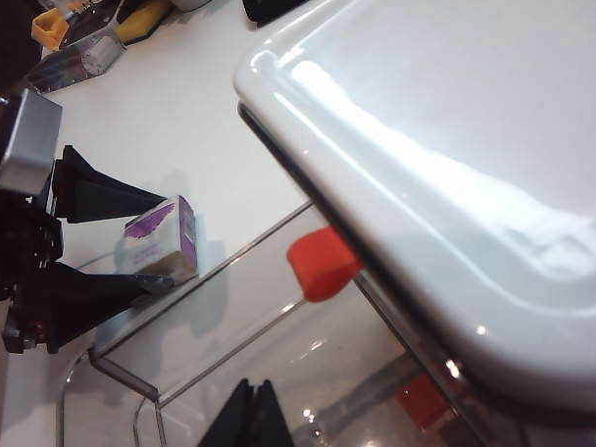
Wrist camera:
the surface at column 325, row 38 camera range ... 5.1 in
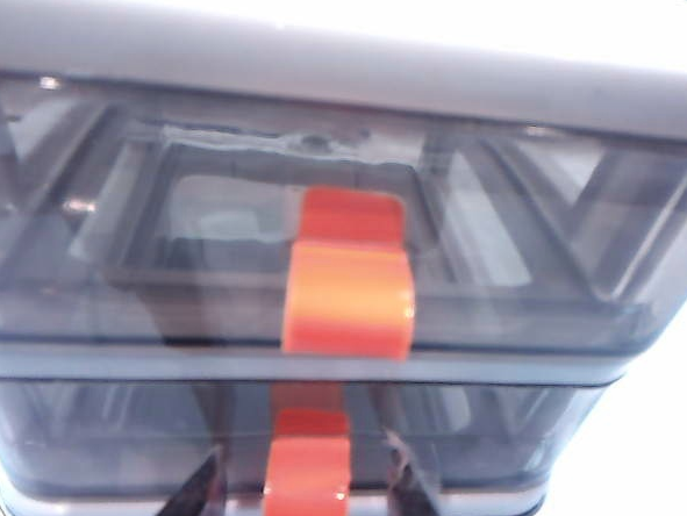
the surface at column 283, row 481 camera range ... 4.0 in
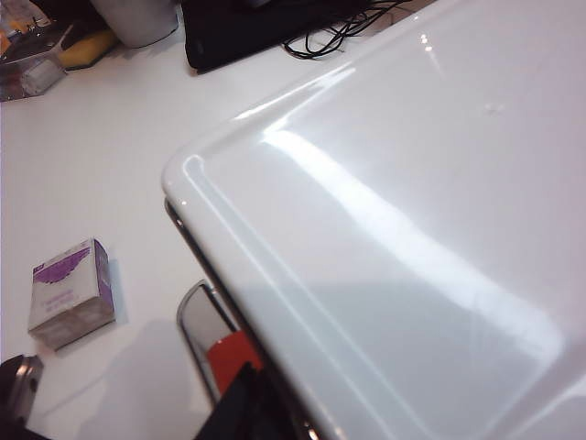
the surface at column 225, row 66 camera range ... 24.0 in
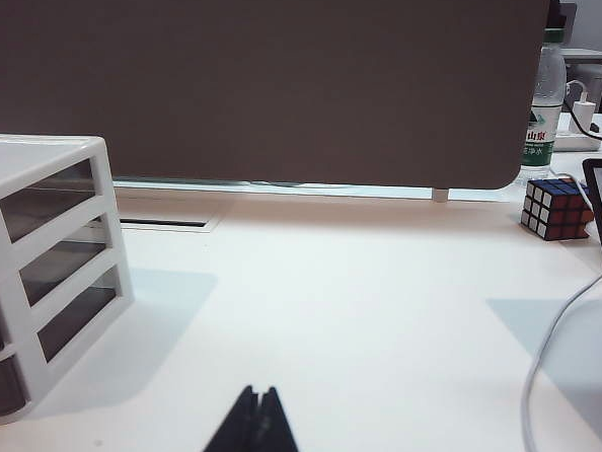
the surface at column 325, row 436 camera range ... 11.9 in
